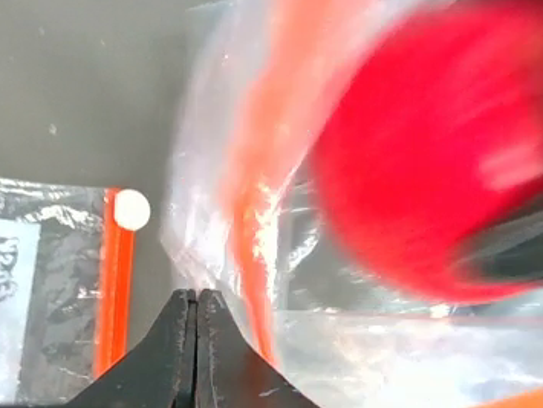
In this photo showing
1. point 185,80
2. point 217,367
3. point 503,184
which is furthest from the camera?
point 185,80

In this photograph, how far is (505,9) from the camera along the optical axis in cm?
14.9

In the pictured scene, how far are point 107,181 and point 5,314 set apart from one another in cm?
6.7

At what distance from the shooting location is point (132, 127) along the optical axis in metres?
0.254

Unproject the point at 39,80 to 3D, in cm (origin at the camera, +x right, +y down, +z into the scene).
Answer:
(-9.7, -5.2, 24.0)

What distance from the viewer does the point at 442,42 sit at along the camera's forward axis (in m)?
0.144

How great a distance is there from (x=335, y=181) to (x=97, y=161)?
12.4 cm

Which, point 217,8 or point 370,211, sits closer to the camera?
point 370,211

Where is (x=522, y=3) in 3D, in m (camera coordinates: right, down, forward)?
(0.059, -0.047, 0.151)

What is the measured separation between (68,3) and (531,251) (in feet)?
0.698

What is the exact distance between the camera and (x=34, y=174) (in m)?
0.228

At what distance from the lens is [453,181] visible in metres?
0.137

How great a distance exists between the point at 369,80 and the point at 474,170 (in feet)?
0.112

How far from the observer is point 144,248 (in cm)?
24.0

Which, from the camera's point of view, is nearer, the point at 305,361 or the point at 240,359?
the point at 240,359

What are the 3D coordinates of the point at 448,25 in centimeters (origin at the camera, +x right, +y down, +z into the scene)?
(4.1, -4.2, 14.7)

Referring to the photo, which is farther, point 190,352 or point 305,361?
point 305,361

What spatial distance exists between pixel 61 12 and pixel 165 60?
5.0 centimetres

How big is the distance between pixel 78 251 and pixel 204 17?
0.430 feet

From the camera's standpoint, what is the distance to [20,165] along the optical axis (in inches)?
8.91

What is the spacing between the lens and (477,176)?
13.5 cm

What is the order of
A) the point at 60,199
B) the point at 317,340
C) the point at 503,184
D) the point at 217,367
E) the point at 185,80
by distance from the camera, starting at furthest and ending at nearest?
the point at 185,80 → the point at 317,340 → the point at 60,199 → the point at 503,184 → the point at 217,367

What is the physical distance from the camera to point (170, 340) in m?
0.107
